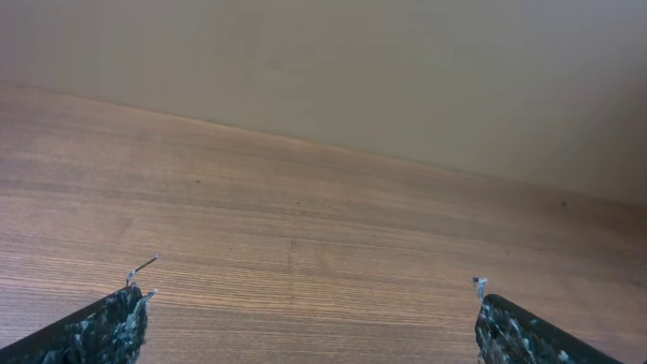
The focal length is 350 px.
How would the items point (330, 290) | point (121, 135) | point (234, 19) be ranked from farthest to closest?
1. point (234, 19)
2. point (121, 135)
3. point (330, 290)

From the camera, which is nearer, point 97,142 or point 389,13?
point 97,142

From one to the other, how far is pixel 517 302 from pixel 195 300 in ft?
1.157

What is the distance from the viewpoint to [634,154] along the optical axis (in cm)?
76.0

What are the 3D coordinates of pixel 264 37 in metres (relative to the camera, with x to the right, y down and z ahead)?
(-0.091, -0.225, 0.540)

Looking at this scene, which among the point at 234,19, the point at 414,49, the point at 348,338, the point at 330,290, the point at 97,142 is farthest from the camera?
the point at 414,49

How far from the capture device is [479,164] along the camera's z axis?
720mm

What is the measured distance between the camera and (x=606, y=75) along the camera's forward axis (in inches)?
25.77

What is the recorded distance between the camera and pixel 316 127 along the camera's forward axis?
62.9 cm

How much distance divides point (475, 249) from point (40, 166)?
0.540 m

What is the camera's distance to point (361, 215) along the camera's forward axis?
471 millimetres

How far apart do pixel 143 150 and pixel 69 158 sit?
0.275 feet

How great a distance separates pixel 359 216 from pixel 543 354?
39.7 cm

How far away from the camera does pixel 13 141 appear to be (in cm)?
39.9

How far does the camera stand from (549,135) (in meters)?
0.707

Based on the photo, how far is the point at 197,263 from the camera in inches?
12.62

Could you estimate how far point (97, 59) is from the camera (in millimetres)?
522

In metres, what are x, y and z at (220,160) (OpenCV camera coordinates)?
(-0.146, -0.030, 0.493)

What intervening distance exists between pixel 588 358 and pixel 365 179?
0.503 meters

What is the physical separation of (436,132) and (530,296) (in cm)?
34.4

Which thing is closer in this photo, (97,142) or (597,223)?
(97,142)

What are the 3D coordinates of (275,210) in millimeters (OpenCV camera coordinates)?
(-59, 35, 425)

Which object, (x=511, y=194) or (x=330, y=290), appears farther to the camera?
(x=511, y=194)
